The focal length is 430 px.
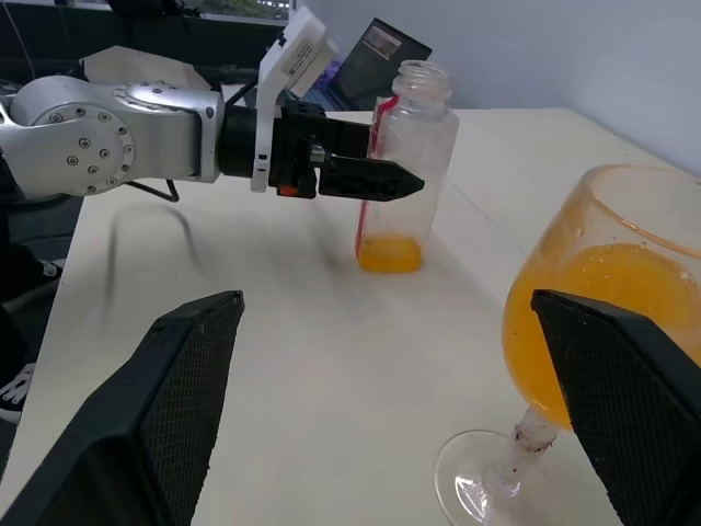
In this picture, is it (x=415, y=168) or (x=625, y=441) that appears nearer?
(x=625, y=441)

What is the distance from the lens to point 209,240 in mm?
352

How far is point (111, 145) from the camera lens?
0.249 m

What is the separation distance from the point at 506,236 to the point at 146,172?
0.312m

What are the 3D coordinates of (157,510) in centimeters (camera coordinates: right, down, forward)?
(-2.7, 3.6, 6.2)

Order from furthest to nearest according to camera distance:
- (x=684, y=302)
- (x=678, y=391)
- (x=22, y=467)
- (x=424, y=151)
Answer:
1. (x=424, y=151)
2. (x=22, y=467)
3. (x=684, y=302)
4. (x=678, y=391)

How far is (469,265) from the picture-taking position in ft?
1.203

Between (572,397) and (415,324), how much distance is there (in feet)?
0.723

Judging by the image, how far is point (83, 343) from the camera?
0.265m

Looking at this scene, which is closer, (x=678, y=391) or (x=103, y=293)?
(x=678, y=391)

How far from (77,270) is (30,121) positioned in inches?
4.57

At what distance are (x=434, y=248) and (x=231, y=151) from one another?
19.1 centimetres

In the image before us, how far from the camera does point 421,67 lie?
27.3 cm

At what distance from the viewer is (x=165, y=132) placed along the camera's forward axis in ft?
0.862

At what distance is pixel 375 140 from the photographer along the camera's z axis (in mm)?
292

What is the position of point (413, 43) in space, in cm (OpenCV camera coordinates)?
(12.7, -41.5, 81.2)

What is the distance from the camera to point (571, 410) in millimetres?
89

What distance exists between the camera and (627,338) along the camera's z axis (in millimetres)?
71

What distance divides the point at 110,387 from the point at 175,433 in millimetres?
12

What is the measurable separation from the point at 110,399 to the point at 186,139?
9.52 inches

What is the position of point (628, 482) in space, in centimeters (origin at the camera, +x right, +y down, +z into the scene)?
(4.6, 3.6, 7.0)

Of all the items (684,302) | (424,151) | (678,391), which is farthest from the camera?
(424,151)
